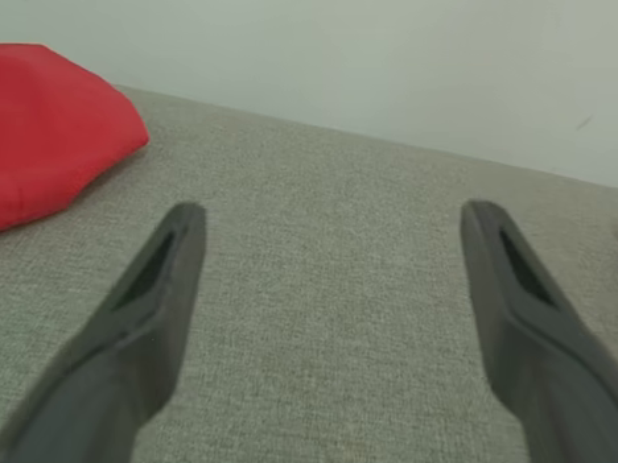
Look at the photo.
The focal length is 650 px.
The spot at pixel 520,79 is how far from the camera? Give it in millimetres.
596
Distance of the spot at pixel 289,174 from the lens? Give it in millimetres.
368
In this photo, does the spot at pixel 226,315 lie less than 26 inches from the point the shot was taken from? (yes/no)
Yes.
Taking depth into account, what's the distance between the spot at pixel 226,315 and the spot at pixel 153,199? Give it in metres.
0.086
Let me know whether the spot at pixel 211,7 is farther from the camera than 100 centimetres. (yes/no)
No.
